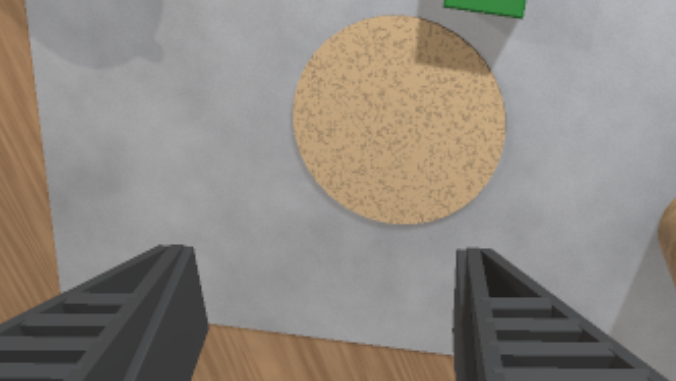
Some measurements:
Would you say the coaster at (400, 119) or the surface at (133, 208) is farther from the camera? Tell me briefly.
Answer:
The surface at (133, 208) is the farther one.
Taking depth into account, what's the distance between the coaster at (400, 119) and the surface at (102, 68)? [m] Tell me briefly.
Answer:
Looks like 0.145 m.
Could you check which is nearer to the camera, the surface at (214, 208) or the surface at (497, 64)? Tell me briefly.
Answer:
The closer one is the surface at (497, 64).
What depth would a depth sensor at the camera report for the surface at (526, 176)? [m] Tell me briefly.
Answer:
The depth is 0.306 m.
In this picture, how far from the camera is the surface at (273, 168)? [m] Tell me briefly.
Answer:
Roughly 0.338 m.
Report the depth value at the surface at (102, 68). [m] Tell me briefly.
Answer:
Its depth is about 0.343 m.
